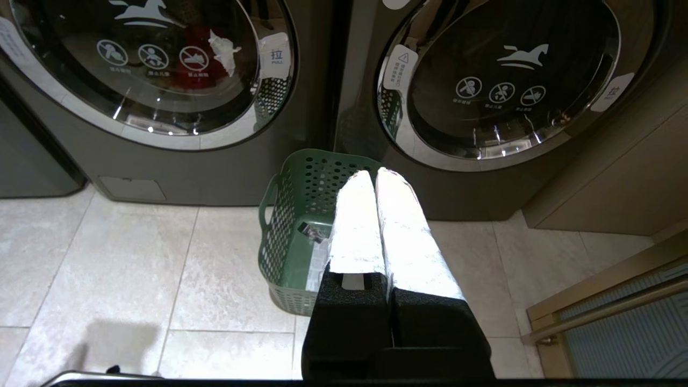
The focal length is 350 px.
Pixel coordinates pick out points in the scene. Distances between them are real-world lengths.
So how far is the spot at (196, 112) from the spot at (428, 89)?
513 mm.
Quick one: the spot at (61, 193) or the spot at (428, 89), which is farther out from the camera?
The spot at (61, 193).
How much distance lies between the spot at (61, 193) and the spot at (151, 26), point to point?
731 mm.
I need to know: is the spot at (159, 172) over 640 mm from the camera?
Yes.
Tell me the distance between the camera and the spot at (196, 112).
784 mm.
depth of the spot at (514, 43)
626 mm.
How far back from the lens is the spot at (151, 26)?
609 mm.
